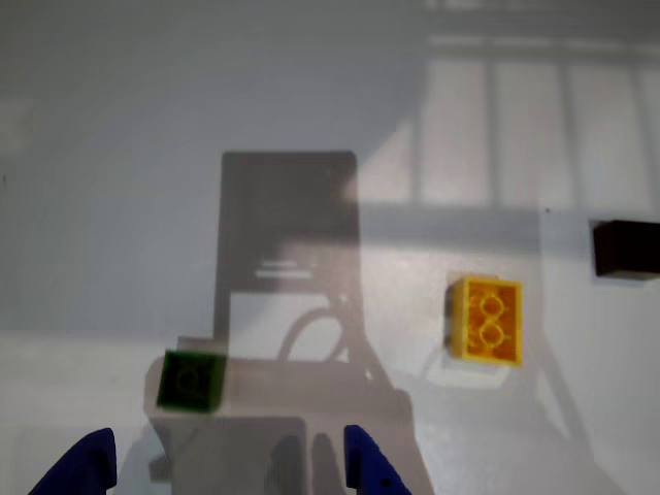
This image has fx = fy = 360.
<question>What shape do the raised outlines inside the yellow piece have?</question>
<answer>Round, like two rings</answer>
<question>How far off is the surface at (163, 284) from whoever took this picture? (in meters) Roughly is fine.</question>
<answer>0.13</answer>
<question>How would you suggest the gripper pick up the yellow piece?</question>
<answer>Gently pinch it by opposite sides</answer>
<question>Give me the range from the camera to the green lego at (189, 380). (in meters) Roughly is fine.</question>
<answer>0.11</answer>
<question>How much extra distance from the camera does the surface at (251, 22) have compared with the surface at (402, 435)? (in meters) Roughly is fine.</question>
<answer>0.04</answer>
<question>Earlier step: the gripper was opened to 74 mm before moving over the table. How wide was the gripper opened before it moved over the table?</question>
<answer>74 mm</answer>
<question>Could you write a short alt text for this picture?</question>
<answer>Small colored blocks lie on a pale surface crossed by shadows, with dark blue gripper tips at the bottom edge.</answer>
<question>From the camera, how far is the surface at (306, 96)? (in meters) Roughly is fine.</question>
<answer>0.14</answer>
